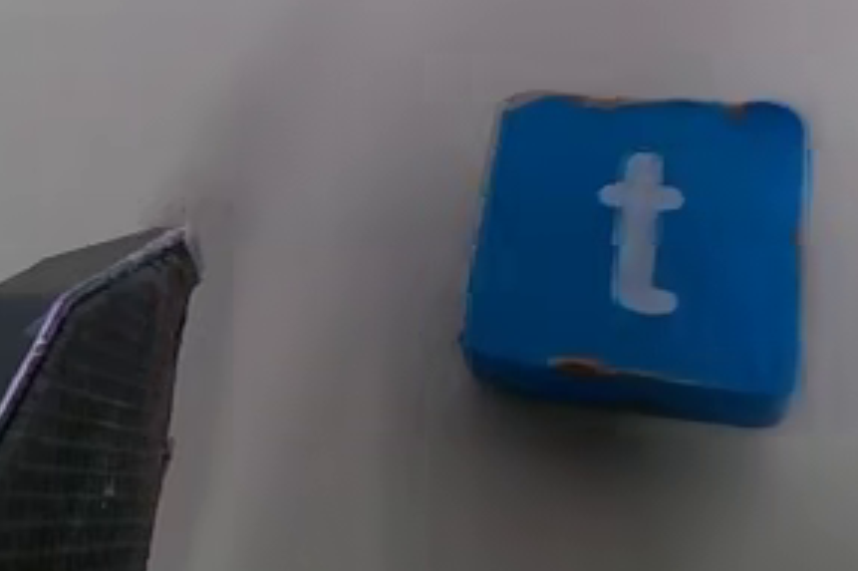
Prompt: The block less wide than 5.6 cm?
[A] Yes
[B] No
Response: A

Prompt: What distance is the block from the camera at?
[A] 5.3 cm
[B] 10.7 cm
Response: B

